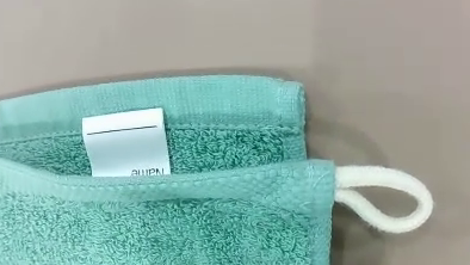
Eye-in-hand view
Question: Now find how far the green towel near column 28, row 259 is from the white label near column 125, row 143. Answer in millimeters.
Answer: The distance is about 72mm.

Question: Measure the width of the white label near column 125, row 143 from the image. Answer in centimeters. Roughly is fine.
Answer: Just about 2cm.

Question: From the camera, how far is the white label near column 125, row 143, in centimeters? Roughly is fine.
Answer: Around 14cm.

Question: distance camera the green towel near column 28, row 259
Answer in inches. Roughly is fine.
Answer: Depth: 6in.

